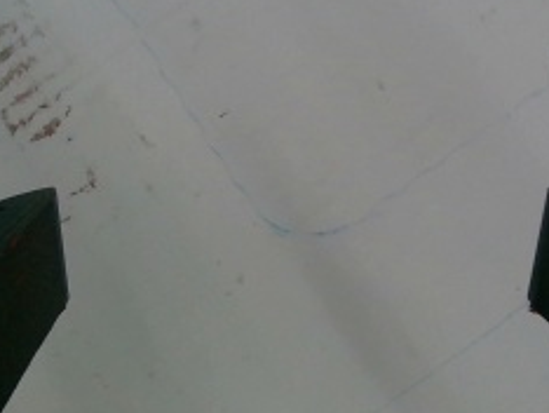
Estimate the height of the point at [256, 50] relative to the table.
0.0 cm.
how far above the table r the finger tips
12.0 cm.
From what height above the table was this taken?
23.3 cm.
